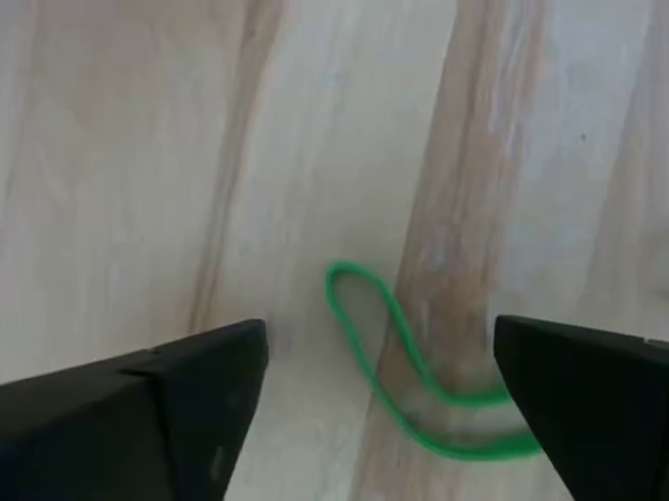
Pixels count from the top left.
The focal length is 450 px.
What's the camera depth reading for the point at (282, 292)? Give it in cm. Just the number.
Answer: 8.8
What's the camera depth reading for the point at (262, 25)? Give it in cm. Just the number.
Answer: 8.3
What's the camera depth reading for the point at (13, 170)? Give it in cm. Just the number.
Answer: 8.4
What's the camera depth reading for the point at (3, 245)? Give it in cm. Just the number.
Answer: 8.5
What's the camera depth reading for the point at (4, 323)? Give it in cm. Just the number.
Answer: 8.7
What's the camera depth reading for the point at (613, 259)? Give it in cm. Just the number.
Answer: 9.0
